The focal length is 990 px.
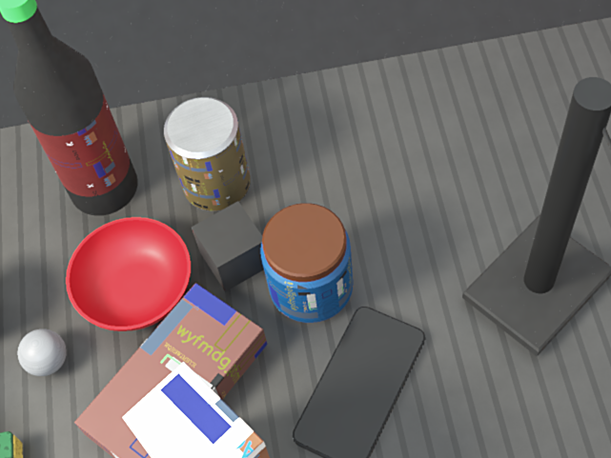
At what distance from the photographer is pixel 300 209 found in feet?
3.039

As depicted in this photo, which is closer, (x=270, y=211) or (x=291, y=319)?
(x=291, y=319)

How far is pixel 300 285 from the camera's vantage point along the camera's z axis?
907 mm

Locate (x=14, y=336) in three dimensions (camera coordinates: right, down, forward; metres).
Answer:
(-0.294, 0.109, 0.997)

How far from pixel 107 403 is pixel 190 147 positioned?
257mm

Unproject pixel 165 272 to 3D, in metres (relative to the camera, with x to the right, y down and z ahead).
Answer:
(-0.144, 0.045, 1.016)

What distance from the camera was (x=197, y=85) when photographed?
2.045 meters

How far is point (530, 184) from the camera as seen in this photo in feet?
3.413

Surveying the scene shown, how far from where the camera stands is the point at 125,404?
91.1 cm

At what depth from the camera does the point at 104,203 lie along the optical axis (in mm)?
1040

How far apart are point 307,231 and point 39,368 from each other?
289 mm

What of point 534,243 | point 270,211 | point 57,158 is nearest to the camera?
point 534,243

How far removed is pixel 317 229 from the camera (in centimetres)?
91.5

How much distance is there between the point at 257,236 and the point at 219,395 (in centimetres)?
15.9

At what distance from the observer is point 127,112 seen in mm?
1126

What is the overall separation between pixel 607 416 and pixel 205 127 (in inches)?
18.49

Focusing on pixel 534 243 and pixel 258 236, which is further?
pixel 258 236
